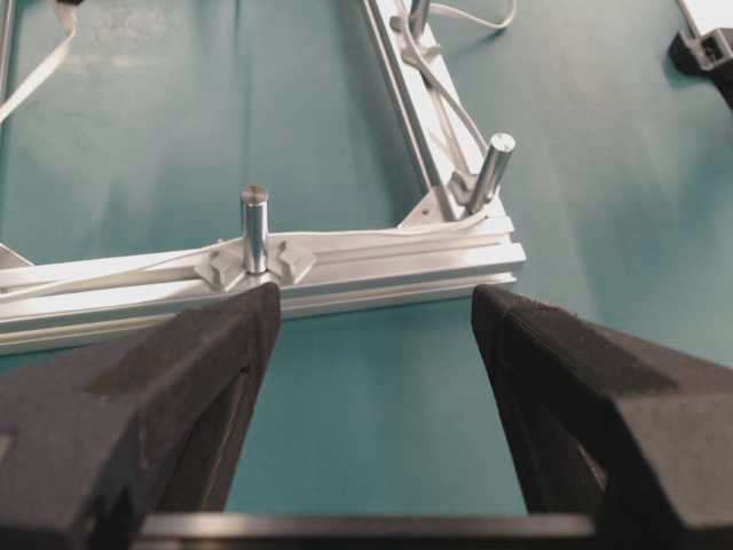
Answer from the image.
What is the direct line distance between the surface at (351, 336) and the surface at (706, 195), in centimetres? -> ~25.5cm
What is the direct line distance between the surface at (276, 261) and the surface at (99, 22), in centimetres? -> ~25.8cm
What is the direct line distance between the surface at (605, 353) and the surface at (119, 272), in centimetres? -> ~28.4cm
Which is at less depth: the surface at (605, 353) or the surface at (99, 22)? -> the surface at (605, 353)
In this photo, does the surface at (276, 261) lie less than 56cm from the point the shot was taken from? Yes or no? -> yes
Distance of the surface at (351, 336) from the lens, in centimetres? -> ~37.6cm
